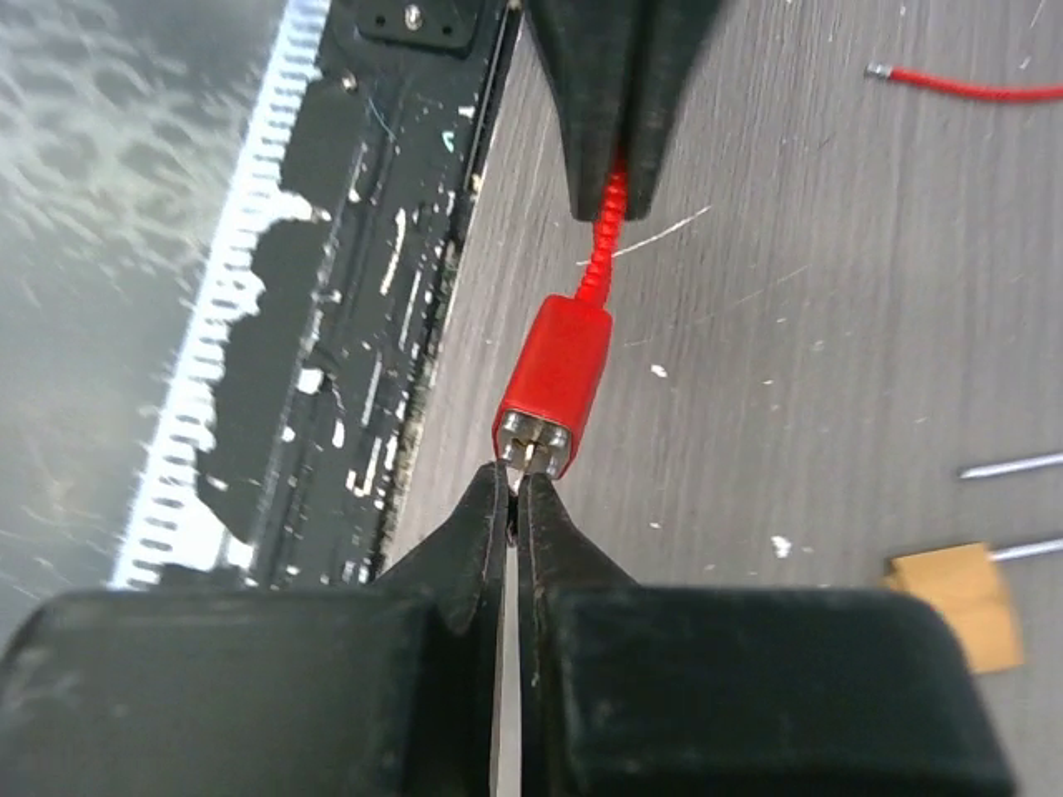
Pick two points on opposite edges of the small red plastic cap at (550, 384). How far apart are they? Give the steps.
Actual span ≈ 1.8 cm
Edges: (514, 373), (594, 399)
Span in pixels = √((594 − 514)² + (399 − 373)²) = 84 px
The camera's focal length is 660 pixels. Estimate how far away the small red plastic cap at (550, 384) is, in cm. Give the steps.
Distance from the camera = focal length × actual span / span in pixels = 660 × 1.8 / 84 = 14.1 cm
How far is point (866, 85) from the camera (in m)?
0.37
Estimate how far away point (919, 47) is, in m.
0.37
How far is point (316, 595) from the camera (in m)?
0.04
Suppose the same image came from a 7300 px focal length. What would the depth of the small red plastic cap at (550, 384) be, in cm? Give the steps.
Distance from the camera = focal length × actual span / span in pixels = 7300 × 1.8 / 84 = 156.4 cm
